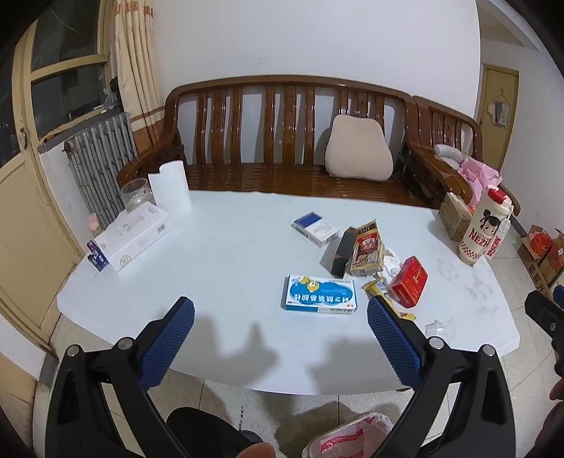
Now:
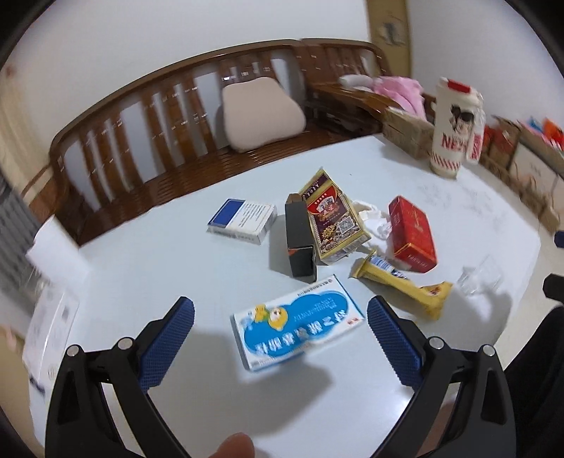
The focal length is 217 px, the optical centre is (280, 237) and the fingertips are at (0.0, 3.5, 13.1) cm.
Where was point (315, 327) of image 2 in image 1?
[329, 299]
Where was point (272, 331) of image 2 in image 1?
[307, 291]
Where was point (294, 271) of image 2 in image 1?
[333, 269]
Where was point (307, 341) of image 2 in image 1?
[322, 303]
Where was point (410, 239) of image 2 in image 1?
[404, 281]
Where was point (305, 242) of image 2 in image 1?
[345, 256]
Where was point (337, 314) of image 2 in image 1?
[344, 298]
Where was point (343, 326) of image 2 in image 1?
[344, 305]
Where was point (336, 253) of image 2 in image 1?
[360, 270]
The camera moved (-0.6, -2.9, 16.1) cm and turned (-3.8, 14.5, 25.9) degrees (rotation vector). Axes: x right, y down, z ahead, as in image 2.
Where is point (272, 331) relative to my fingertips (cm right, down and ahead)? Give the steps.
Same point in image 1: (307, 291)
Lens distortion: too large to triangulate
Depth ≈ 18.2 cm
Right of the camera ≈ -0.7 cm
Down from the camera ≈ 8.5 cm
Offset = (right, down, depth) − fingertips = (-0.7, 8.5, 18.2) − (0.0, 3.5, 13.1) = (-0.7, 5.0, 5.1) cm
Between the fingers? no
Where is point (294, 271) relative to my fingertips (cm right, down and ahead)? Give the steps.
Same point in image 1: (333, 269)
Lens distortion: small
Without the rotation = (333, 269) rotated by (3.8, -14.5, -25.9) degrees = (284, 241)
Disparity in y = 241 − 271 = -30 px
Pixels from centre = 241 − 237 = 4 px
Depth = (focal length × move down − pixels from centre × move ahead) ÷ disparity = (217 × (-2.9) − 4 × 16.1) ÷ (-30) = (-629.3 − 64.4) ÷ (-30) = -693.7 ÷ (-30) = 23.1 cm
Right of the camera = (x − centre x) × depth ÷ focal length = (294 − 280) × 23.1 ÷ 217 = 1.5 cm
Down from the camera = (y − centre y) × depth ÷ focal length = (271 − 237) × 23.1 ÷ 217 = 3.6 cm
Offset = (right, down, depth) − fingertips = (1.5, 3.6, 23.1) − (0.0, 3.5, 13.1) = (1.5, 0.1, 10.0) cm
Between the fingers? no
